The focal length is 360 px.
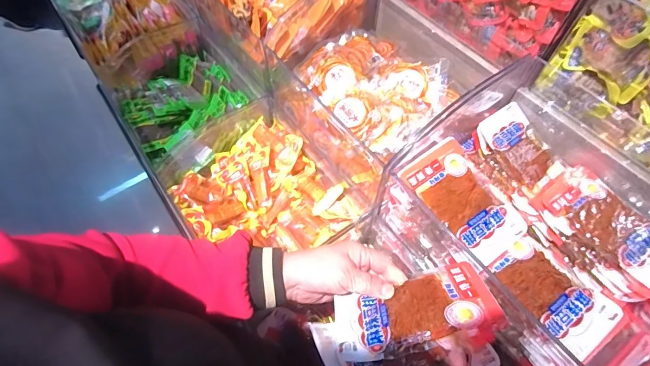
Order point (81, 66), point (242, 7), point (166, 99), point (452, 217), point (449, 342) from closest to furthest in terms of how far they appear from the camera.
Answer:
point (449, 342) → point (452, 217) → point (242, 7) → point (166, 99) → point (81, 66)

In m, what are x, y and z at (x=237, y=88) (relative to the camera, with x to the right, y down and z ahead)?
(-0.198, -0.213, 0.807)

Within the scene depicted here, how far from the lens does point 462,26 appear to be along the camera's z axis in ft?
1.832

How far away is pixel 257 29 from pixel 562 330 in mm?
628

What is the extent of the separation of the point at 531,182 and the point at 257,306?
15.43 inches

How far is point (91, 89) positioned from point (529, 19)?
87.56 inches

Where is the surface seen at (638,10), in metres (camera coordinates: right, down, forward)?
(0.324, -0.178, 0.367)

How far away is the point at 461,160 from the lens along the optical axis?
46.5cm

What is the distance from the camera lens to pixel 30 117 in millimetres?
1934

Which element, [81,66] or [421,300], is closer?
[421,300]

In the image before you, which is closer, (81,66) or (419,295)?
(419,295)

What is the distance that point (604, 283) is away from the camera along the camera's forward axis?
17.75 inches

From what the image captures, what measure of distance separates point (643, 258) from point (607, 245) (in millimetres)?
35

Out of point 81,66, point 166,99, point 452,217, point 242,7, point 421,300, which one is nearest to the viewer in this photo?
point 421,300

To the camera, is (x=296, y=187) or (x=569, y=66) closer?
(x=569, y=66)

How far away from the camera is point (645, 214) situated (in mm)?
447

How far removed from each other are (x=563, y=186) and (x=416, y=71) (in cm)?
27.0

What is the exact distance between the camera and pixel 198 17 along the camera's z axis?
0.805 metres

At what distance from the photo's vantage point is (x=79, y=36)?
97.7 centimetres

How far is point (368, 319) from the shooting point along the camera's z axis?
34.6 cm

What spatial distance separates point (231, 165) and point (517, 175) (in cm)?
48.3

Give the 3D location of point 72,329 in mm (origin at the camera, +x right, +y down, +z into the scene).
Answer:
(-133, 77, 186)

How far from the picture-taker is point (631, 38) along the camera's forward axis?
0.386 metres
